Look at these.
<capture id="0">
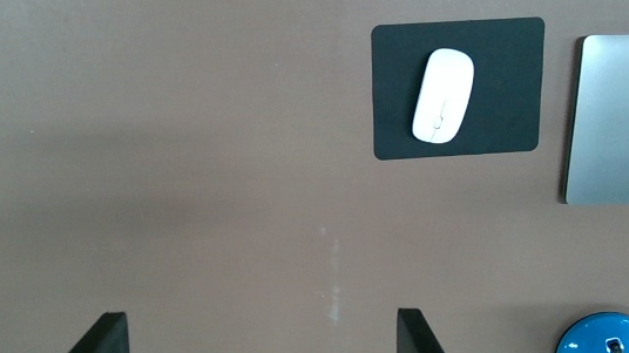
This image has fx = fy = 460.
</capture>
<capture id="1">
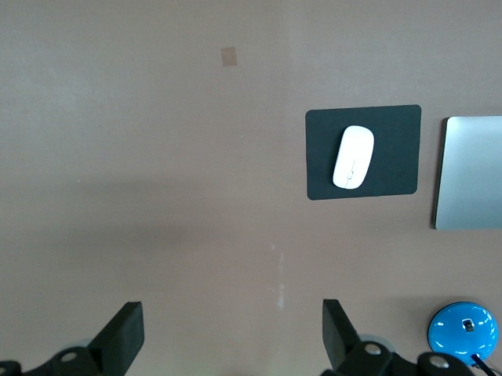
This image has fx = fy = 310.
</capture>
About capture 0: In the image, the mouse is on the right.
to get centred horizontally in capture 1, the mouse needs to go left.
